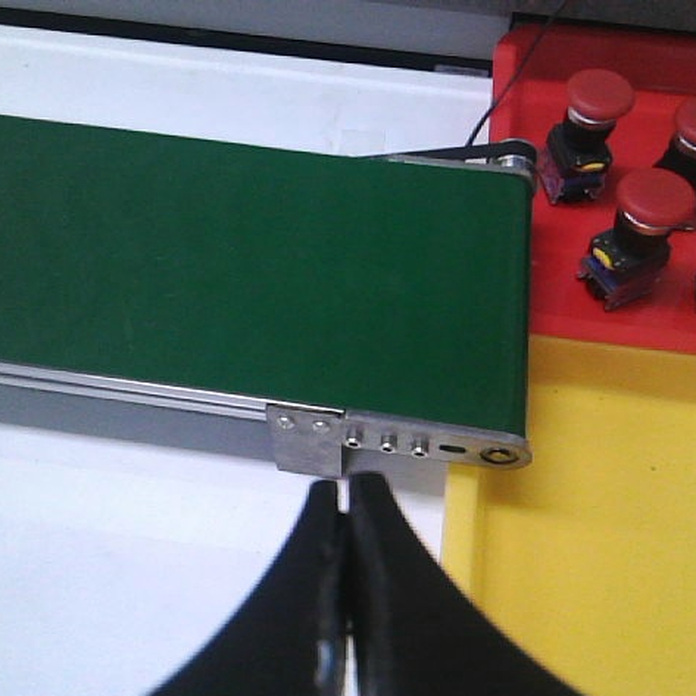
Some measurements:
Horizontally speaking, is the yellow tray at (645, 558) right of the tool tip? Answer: Yes
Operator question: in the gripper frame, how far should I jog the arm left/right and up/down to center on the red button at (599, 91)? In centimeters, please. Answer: 13.6 centimeters right and 5.6 centimeters up
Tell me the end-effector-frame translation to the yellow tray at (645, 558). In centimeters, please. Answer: 13.7 centimeters right, 14.5 centimeters down and 18.5 centimeters forward
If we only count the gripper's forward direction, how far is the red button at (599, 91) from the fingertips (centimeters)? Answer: 32.4 centimeters
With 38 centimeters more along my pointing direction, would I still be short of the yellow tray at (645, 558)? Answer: No
